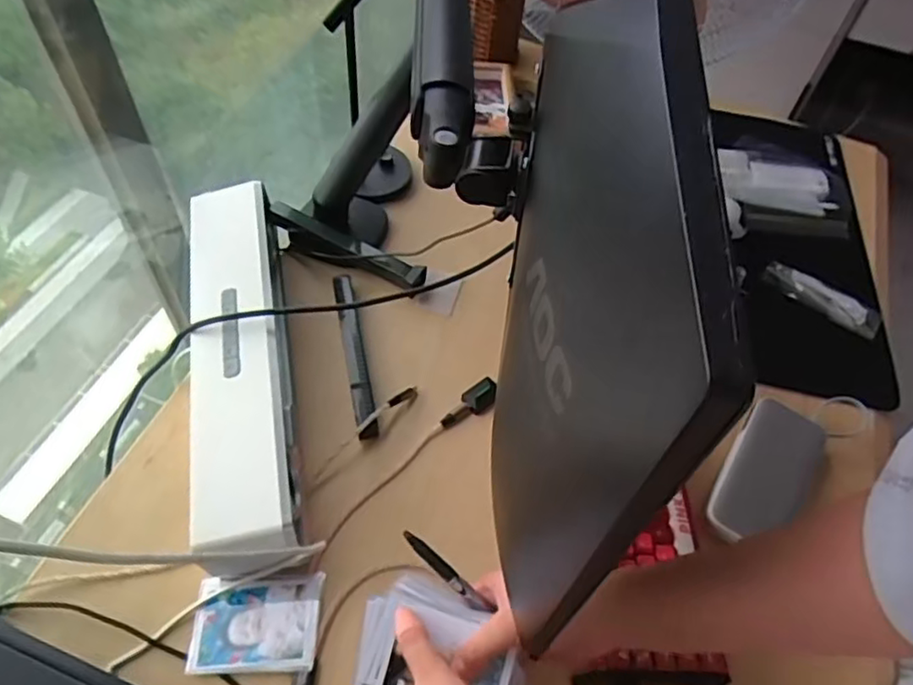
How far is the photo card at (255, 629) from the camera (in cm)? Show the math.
Edge pixels: (193, 625), (318, 625)
Actual size ~ 10.0 cm
Apparent size = 318 - 193 = 125 px
Focal length ~ 640 px
Distance = focal length * actual size / apparent size = 640 * 10.0 / 125 = 51.2 cm
